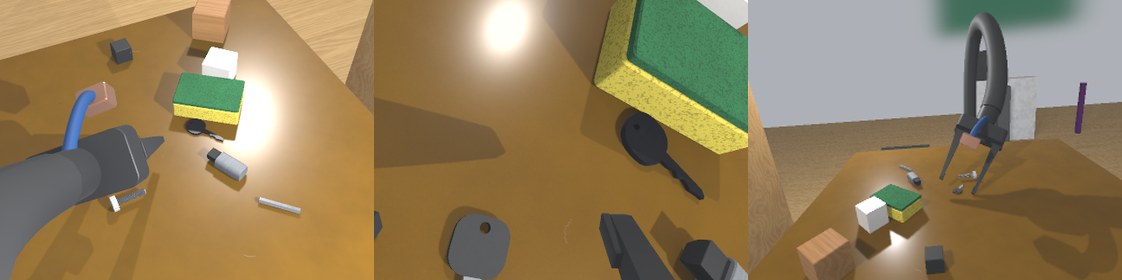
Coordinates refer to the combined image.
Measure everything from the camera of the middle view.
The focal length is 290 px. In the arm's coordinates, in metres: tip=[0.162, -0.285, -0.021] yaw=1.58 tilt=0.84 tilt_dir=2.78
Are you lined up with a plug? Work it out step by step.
Plug: pixel (720, 278)
Spot straight below the gripper: (480, 221)
Offset right in the picture ≈ 0.103 m
Offset up in the picture ≈ -0.022 m
Picture right, in the arm's axes = (cos(yaw), sin(yaw)) = (cos(1.58), sin(1.58)) = (-0.009, 1.000)
Picture up, in the arm's axes = (-sin(yaw), cos(yaw)) = (-1.000, -0.009)
Move = offset right * picture right + offset up * picture up = 0.103 * (-0.009, 1.000) + (-0.022) * (-1.000, -0.009) = (0.021, 0.103) m
New position = tip + move = (0.162, -0.285) + (0.021, 0.103) = (0.183, -0.182) m
Length of the move = sqrt(0.021^2 + 0.103^2) = 0.105 m
Lined up (within 0.02 m)? 0.105 >= 0.02, so no
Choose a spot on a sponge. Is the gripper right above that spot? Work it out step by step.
Sponge: pixel (682, 66)
Spot straight below the gripper: (480, 221)
Offset right in the picture ≈ 0.082 m
Offset up in the picture ≈ 0.068 m
Picture right, in the arm's axes = (cos(yaw), sin(yaw)) = (cos(1.58), sin(1.58)) = (-0.009, 1.000)
Picture up, in the arm's axes = (-sin(yaw), cos(yaw)) = (-1.000, -0.009)
Move = offset right * picture right + offset up * picture up = 0.082 * (-0.009, 1.000) + 0.068 * (-1.000, -0.009) = (-0.069, 0.081) m
New position = tip + move = (0.162, -0.285) + (-0.069, 0.081) = (0.093, -0.204) m
Length of the move = sqrt((-0.069)^2 + 0.081^2) = 0.106 m
Lined up (within 0.02 m)? 0.106 >= 0.02, so no
